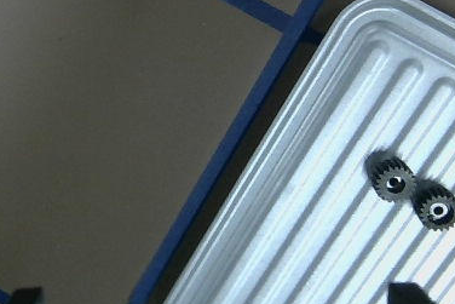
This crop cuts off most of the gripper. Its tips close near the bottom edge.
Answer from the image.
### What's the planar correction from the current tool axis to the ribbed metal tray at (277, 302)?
Shift 5.1 cm right and 8.0 cm down.

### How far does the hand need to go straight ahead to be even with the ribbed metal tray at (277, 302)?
16.7 cm along the approach axis.

